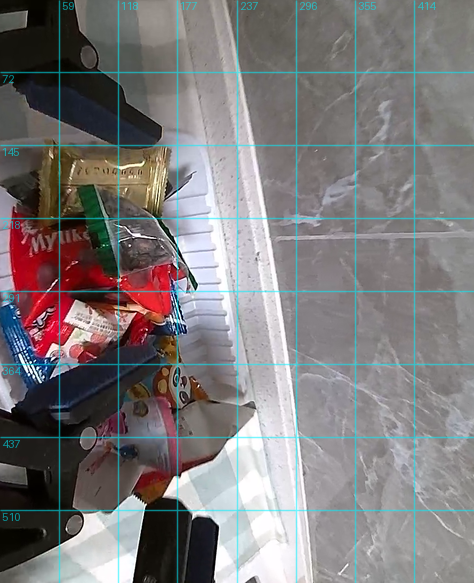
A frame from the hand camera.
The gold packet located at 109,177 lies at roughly 18 cm from the camera.
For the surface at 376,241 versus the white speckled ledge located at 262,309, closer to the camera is the surface at 376,241.
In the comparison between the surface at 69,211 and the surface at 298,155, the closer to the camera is the surface at 69,211.
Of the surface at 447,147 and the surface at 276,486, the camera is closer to the surface at 447,147.
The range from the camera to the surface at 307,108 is 20 cm.
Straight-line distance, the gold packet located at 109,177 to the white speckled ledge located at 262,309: 16 cm.
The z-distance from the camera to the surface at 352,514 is 31 cm.
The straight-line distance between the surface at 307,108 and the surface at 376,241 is 10 cm.
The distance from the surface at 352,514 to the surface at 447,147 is 38 cm.
